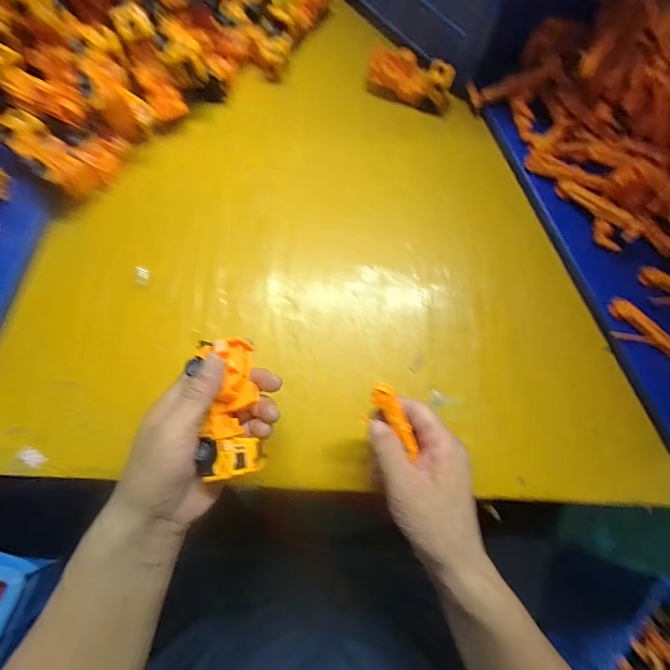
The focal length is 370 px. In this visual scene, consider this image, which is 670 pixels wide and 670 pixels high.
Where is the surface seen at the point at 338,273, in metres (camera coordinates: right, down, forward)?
(0.004, -0.068, 0.417)

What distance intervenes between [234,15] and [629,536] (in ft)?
5.509

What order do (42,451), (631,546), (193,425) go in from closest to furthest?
(193,425)
(42,451)
(631,546)

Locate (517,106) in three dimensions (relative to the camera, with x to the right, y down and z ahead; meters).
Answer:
(0.228, -0.285, 0.466)

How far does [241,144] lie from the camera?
0.461 metres

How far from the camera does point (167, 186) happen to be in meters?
0.432

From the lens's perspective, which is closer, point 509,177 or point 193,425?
point 193,425

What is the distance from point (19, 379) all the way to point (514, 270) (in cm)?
52.8

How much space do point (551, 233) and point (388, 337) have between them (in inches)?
9.30

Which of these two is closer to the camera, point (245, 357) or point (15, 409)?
point (245, 357)

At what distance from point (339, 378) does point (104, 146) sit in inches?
14.35

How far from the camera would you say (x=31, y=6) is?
35.5 centimetres

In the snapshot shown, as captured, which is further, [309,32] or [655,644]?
[655,644]

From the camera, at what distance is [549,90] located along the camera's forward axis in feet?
1.578

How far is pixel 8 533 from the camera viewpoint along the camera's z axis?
530 mm

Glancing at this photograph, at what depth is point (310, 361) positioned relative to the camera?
390 millimetres

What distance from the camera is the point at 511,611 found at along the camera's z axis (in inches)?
10.01

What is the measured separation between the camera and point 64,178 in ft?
1.271

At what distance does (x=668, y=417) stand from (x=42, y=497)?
808mm

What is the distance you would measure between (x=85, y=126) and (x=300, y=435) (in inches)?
15.80

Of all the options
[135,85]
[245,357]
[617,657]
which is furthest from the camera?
[617,657]

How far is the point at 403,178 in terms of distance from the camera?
1.525ft

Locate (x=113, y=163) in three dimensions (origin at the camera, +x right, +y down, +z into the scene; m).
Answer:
(-0.248, -0.192, 0.419)
